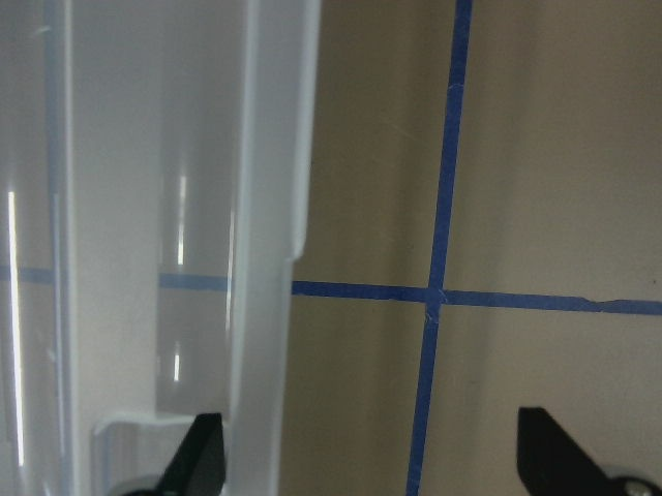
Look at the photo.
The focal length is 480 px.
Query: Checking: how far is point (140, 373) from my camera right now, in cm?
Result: 33.0 centimetres
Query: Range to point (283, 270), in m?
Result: 0.318 metres
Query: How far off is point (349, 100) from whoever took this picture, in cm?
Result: 29.9 centimetres
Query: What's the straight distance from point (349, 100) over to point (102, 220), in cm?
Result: 17.5 centimetres
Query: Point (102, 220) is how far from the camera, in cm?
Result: 30.9 centimetres
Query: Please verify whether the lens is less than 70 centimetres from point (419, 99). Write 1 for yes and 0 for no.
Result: 1
